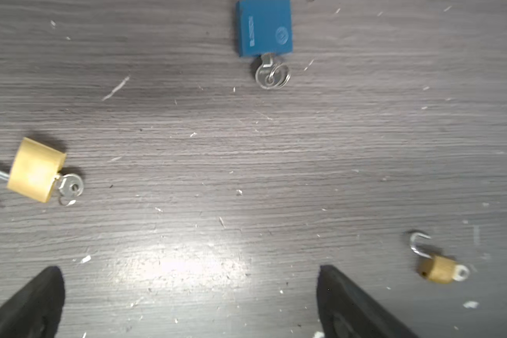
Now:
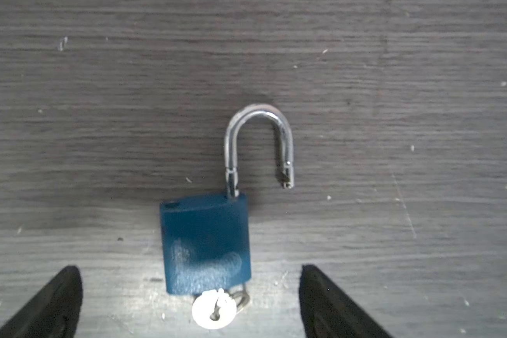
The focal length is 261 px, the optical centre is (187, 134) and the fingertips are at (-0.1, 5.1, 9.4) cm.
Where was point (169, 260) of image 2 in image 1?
[245, 30]
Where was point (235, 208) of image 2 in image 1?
[282, 0]
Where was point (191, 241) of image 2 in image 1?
[258, 18]
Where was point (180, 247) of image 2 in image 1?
[252, 21]
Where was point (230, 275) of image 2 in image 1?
[281, 43]
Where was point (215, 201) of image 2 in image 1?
out of view
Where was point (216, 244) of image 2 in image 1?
[273, 21]
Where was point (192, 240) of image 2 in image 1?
[259, 17]
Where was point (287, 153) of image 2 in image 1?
out of view
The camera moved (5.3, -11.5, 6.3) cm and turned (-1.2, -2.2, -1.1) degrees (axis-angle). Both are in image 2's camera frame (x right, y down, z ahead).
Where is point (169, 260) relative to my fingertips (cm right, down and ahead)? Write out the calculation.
Match in image 1: (245, 30)
Lens distortion: small
Corrected for the turn = (245, 30) rotated by (1.2, 2.2, 1.1) degrees = (258, 24)
Disparity in y = 24 - 260 = -236 px
Pixels from centre = 24 - 134 = -110 px
Depth = (focal length * move down - pixels from centre * move ahead) / disparity = (261 * (-11.5) - (-110) * 6.3) / (-236) = (-3001.5 - (-693)) / (-236) = -2308.5 / (-236) = 9.8 cm
Right of the camera ≈ -0.7 cm
Down from the camera ≈ 4.5 cm
From the fingertips = (right, down, depth) - fingertips = (-0.7, 4.5, 9.8) - (-0.1, 5.1, 9.4) = (-0.6, -0.6, 0.4) cm
Would the fingertips close on that exact spot? maybe
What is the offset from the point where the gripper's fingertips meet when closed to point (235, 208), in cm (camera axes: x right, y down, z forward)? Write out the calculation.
Match in image 1: (282, 0)
Lens distortion: small, but non-square pixels can throw off triangulation
Estimated depth ≈ 10.7 cm
Right of the camera = (x - centre x) * depth / focal length = (235 - 187) * 10.7 / 261 = 2.0 cm
Down from the camera = (y - centre y) * depth / focal length = (208 - 134) * 10.7 / 261 = 3.0 cm
From the fingertips = (right, down, depth) - fingertips = (2.0, 3.0, 10.7) - (-0.1, 5.1, 9.4) = (2.1, -2.1, 1.3) cm
Would the fingertips close on that exact spot? no
